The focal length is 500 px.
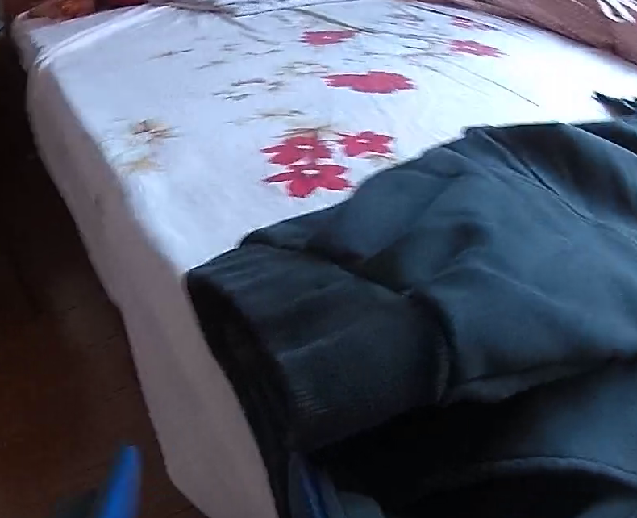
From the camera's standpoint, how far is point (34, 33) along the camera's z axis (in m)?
1.017

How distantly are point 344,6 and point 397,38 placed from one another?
318mm

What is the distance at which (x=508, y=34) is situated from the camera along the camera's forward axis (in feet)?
2.742

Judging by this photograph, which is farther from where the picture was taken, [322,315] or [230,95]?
[230,95]

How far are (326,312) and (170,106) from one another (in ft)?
1.322

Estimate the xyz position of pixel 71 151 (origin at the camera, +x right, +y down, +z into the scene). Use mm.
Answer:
(-240, -116, 446)

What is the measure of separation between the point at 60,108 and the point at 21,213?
84.7 centimetres

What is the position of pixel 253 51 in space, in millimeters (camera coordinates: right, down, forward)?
(-75, -285, 633)

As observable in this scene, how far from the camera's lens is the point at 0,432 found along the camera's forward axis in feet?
2.200

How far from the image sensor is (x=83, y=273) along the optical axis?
0.990 meters

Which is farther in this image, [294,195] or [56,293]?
[56,293]

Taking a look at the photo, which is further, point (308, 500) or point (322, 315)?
point (322, 315)

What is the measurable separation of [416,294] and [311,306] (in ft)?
0.087

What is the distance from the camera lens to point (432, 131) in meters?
0.414

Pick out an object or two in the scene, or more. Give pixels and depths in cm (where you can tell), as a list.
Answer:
- dark navy fleece pants (572, 254)
- ribbed cuff (314, 343): 11.2 cm
- white floral-sheeted bed (210, 117): 42.8 cm

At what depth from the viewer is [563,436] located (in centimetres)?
12.7

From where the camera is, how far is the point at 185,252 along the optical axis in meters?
0.266

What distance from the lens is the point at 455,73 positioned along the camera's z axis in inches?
22.41
